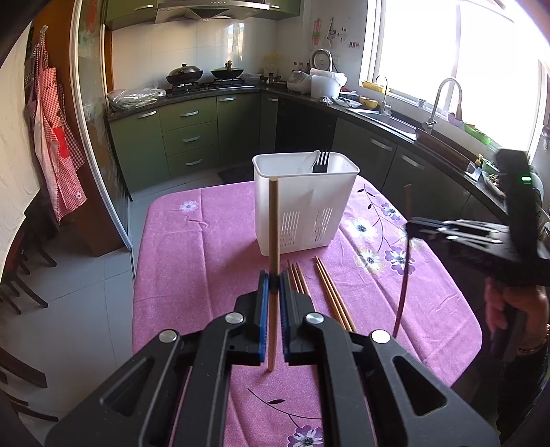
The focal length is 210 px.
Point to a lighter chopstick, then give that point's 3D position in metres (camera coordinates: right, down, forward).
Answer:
[273,220], at (0.001, -0.003, 0.118)

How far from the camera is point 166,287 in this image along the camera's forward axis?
0.296 meters

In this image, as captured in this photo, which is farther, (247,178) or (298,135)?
(247,178)

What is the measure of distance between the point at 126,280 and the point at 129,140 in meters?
1.025

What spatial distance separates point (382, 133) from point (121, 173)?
6.287ft

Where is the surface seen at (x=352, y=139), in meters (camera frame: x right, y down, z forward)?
(0.428, -0.464, 1.010)

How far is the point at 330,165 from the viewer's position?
319mm

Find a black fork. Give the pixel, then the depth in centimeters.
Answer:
(321, 160), 31.2 centimeters

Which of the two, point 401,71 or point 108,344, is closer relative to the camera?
point 108,344

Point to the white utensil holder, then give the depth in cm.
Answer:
(303,220), 31.2 cm

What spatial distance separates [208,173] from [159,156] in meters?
0.518

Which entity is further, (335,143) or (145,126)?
(145,126)

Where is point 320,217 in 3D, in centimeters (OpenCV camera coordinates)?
(7.3, -1.3, 31.6)

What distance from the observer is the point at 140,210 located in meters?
1.497

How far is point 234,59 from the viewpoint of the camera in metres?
1.670

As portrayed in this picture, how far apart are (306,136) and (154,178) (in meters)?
1.283

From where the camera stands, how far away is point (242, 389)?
199mm

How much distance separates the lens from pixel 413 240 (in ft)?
1.309

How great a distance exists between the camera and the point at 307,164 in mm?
310

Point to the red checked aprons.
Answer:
(57, 138)

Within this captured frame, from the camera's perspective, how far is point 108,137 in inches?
44.38
